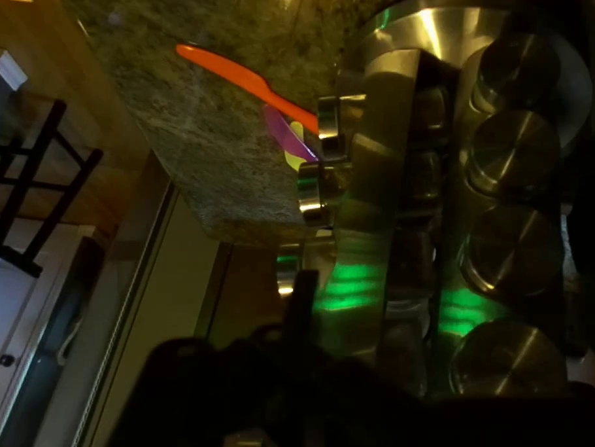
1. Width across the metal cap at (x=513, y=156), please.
4.6 cm wide.
